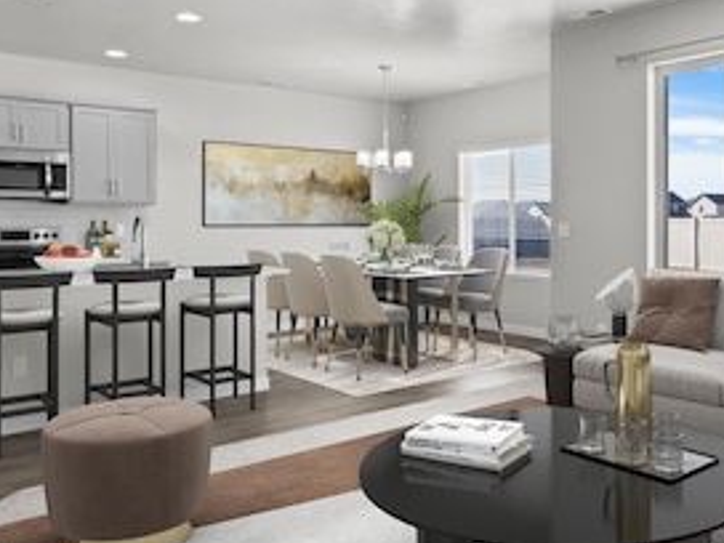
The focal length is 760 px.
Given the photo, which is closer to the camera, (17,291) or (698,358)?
(698,358)

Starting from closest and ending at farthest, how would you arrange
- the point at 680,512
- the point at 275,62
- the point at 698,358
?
the point at 680,512
the point at 698,358
the point at 275,62

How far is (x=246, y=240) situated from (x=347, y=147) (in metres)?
1.67

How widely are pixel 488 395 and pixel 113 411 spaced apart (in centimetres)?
265

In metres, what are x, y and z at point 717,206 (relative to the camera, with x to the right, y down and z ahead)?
(2.46, -0.45, 4.94)

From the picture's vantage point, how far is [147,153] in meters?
7.62

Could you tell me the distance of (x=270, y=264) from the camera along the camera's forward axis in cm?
790

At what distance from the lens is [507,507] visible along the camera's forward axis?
212cm

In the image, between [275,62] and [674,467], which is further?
[275,62]

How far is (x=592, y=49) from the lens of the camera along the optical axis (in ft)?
18.0

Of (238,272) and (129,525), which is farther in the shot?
(238,272)

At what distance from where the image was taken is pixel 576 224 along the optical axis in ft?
18.8

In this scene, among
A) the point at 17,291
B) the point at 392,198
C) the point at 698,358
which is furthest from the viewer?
the point at 392,198

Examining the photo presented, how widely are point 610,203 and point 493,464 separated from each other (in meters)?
3.56

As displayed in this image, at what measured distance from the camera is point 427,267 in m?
6.99

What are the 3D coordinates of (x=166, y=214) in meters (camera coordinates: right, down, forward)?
(-1.88, -0.60, 8.04)

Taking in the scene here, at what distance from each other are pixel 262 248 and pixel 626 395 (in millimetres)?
6485

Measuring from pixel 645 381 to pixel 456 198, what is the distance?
6402 mm

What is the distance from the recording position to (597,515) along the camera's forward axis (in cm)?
202

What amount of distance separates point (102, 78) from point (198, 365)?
3.51 metres

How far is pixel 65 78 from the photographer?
7383 millimetres

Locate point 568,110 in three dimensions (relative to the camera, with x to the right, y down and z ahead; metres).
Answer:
(1.63, -1.26, 5.73)

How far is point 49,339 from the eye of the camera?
4.65m
